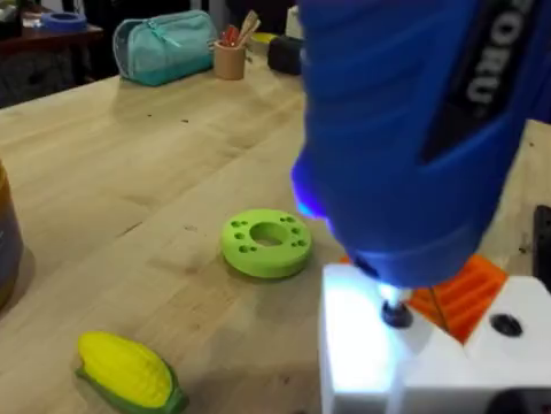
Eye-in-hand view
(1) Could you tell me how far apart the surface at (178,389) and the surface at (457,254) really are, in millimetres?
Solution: 220 mm
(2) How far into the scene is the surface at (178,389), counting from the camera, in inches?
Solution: 10.4 in
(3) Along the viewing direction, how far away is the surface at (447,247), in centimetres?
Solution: 9.7 cm
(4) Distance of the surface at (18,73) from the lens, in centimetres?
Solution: 282.9 cm
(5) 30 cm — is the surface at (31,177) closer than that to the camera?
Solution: nope
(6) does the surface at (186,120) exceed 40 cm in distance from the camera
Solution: yep
